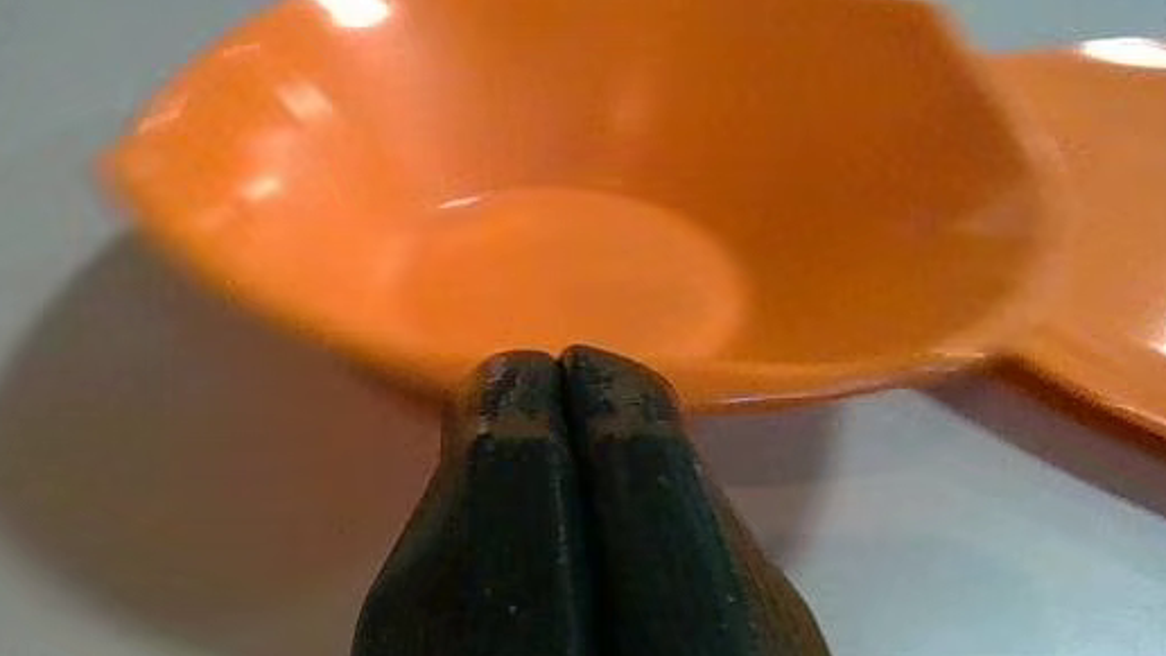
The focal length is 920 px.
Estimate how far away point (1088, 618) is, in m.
0.162
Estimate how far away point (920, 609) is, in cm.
16.1
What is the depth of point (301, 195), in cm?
21.4
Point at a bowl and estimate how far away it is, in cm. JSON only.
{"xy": [755, 220], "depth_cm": 24.0}
